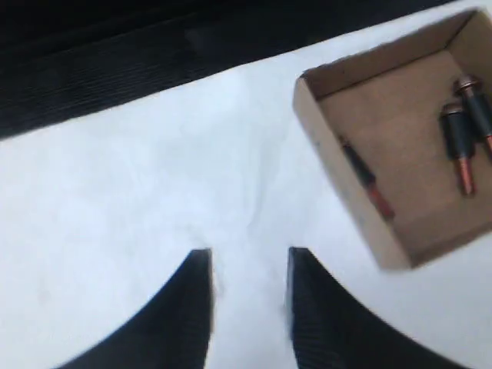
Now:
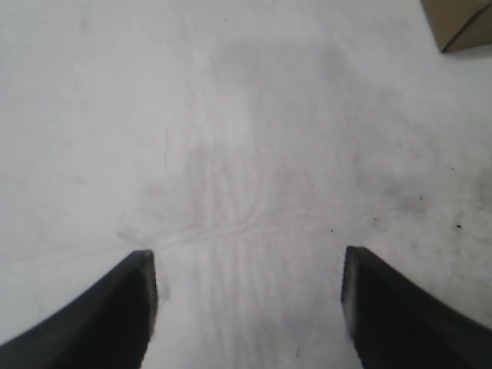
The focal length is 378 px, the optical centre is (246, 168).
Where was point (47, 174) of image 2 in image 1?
out of view
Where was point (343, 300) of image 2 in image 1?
on the gripper
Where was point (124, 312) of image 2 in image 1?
on the gripper
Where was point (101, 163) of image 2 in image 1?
out of view
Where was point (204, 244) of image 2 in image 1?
out of view
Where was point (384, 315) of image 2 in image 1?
on the gripper
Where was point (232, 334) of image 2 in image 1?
out of view
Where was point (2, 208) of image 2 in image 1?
out of view
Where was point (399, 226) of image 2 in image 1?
out of view
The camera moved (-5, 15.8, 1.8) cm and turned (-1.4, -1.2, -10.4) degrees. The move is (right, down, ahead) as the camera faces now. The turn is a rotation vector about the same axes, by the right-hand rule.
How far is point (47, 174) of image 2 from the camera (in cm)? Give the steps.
Same point in image 1: out of view, so can't triangulate
Estimated depth ≈ 23.9 cm
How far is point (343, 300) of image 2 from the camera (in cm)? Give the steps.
Same point in image 1: it moves with the camera, so can't triangulate
Estimated depth ≈ 11.7 cm
